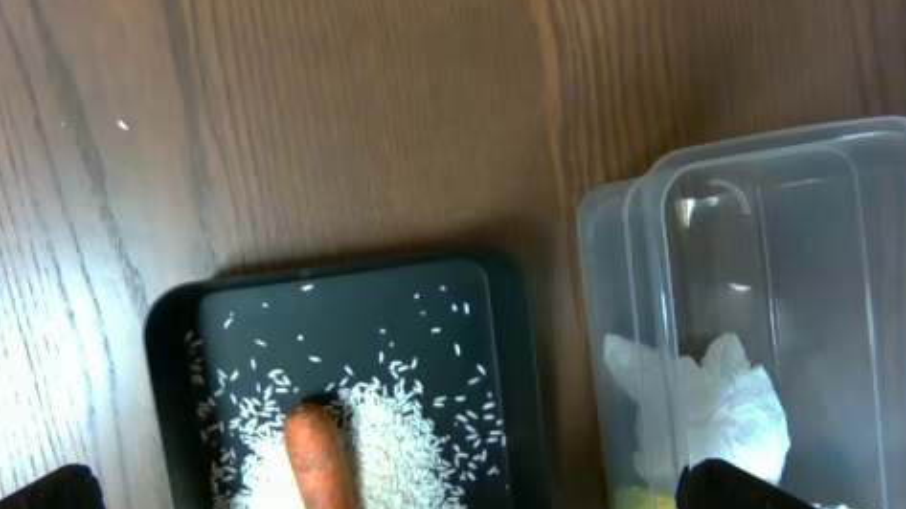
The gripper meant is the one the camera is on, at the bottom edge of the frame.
The forward offset of the black tray at (359, 303) from the gripper's fingertips along the approach axis is 22.7 cm.
The gripper's remaining advance to be level with the carrot at (313, 441) is 17.8 cm.
Laterally, the black tray at (359, 303) lies away from the gripper tips by 1.5 cm to the left.
Lining my fingers up with the carrot at (313, 441) takes a sideways move of 3.7 cm to the left.
